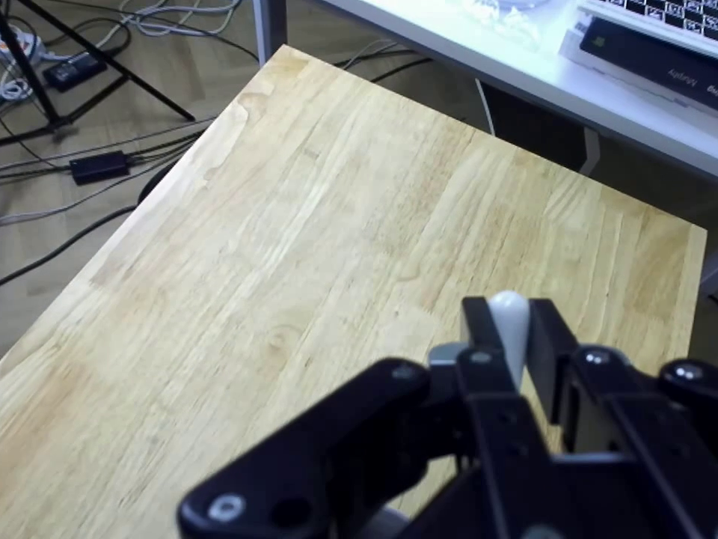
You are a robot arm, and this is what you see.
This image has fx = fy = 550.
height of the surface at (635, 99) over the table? 0.041m
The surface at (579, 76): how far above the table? 0.040m
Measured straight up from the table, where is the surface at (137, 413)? 0.000m
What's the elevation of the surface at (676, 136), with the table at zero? 0.039m
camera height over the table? 0.437m
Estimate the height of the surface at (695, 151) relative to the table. 0.034m
